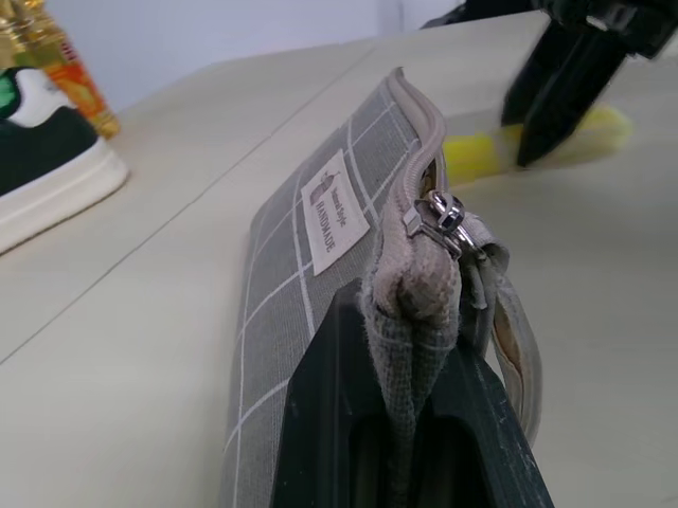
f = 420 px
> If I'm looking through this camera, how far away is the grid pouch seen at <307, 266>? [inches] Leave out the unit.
5.7
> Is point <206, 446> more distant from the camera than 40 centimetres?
Nope
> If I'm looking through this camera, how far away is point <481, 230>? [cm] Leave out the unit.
7.4
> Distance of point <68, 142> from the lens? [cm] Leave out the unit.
34.8
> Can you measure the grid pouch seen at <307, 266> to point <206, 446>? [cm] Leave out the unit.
7.5
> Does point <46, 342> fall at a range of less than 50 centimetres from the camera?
Yep
